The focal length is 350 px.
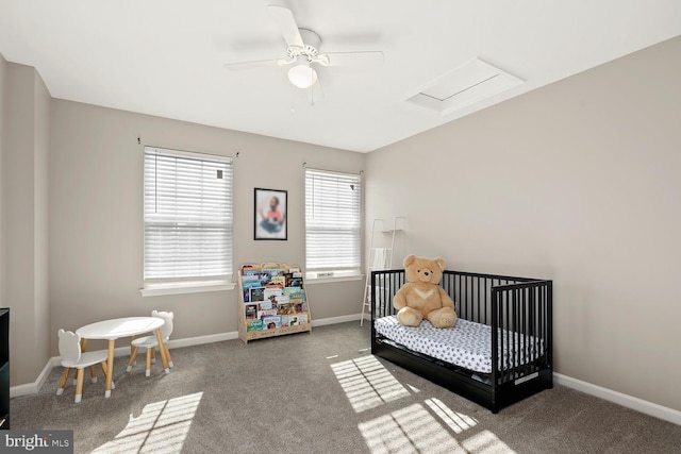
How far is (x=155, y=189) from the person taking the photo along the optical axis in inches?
144

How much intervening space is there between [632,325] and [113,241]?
14.5 ft

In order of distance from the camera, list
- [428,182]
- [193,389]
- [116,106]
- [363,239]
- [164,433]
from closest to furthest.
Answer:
[164,433]
[193,389]
[116,106]
[428,182]
[363,239]

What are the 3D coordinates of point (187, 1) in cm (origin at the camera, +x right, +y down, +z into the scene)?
(-84, -124, 192)

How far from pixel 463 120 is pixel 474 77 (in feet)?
2.44

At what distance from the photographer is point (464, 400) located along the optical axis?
2.53 m

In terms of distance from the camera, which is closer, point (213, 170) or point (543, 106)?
point (543, 106)

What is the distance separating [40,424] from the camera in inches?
86.2

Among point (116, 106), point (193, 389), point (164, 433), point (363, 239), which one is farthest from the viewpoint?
point (363, 239)

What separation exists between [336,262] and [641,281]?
10.8 feet

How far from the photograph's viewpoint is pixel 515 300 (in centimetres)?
255

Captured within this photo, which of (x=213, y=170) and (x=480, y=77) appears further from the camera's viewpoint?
(x=213, y=170)

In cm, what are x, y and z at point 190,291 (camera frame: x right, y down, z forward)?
(-162, 70, 377)

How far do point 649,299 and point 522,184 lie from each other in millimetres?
1238

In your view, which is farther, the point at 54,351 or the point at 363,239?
the point at 363,239

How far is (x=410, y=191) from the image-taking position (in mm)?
4352

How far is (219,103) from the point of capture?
10.9 feet

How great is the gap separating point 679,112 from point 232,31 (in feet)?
9.48

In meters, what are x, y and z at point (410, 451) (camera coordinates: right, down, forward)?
(0.39, 1.26, 1.95)

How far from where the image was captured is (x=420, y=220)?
13.7 feet

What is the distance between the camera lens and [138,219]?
3545 mm

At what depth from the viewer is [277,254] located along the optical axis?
439 centimetres

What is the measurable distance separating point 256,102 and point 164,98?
0.83 meters
